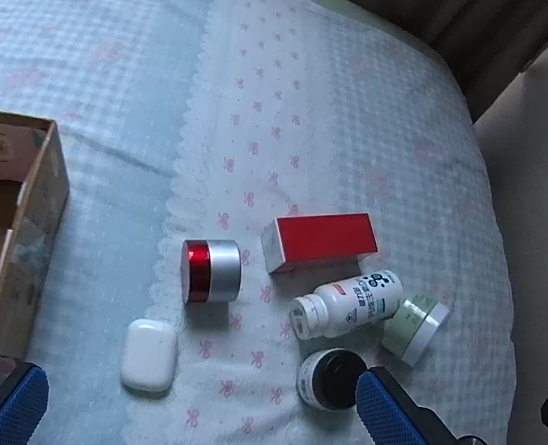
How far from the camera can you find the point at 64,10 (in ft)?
1.226

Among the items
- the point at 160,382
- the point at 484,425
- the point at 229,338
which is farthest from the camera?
the point at 484,425

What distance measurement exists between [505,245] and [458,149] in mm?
272

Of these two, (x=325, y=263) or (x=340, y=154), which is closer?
(x=325, y=263)

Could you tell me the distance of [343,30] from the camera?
0.538 meters

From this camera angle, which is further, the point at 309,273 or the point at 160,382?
the point at 309,273

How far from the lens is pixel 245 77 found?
420 millimetres

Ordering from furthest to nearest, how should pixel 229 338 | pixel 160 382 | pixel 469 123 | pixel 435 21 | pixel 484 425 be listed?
pixel 435 21
pixel 469 123
pixel 484 425
pixel 229 338
pixel 160 382

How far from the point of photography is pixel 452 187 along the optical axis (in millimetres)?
486

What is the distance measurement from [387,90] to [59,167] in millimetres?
457

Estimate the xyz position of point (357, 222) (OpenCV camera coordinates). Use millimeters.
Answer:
(80, -1, 346)

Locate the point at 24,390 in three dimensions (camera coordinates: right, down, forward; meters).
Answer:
(-0.069, 0.047, 0.077)

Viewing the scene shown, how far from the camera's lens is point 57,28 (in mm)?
359

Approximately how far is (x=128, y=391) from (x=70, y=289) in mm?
97

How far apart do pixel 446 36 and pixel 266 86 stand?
21.45 inches

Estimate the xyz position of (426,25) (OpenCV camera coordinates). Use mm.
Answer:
(348, -429, 672)

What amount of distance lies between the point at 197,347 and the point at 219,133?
215 mm

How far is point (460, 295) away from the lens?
41.2 cm

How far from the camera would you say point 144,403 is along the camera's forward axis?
0.252m

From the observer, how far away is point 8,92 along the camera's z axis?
0.303m

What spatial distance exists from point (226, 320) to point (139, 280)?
8.2cm

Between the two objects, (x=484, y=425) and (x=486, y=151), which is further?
(x=486, y=151)

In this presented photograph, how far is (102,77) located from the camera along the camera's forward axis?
35.1cm
